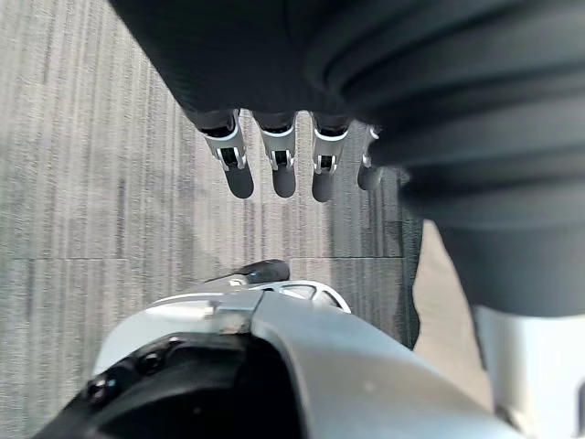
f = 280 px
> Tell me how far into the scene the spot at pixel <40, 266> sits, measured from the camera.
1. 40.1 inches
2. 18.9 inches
2
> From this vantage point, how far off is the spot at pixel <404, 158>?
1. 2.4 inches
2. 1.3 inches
1
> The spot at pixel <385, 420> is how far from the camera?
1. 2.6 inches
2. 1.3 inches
1
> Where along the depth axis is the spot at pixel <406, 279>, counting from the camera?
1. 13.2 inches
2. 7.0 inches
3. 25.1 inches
3
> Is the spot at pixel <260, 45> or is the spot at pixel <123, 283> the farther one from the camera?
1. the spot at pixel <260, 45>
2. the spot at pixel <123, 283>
2
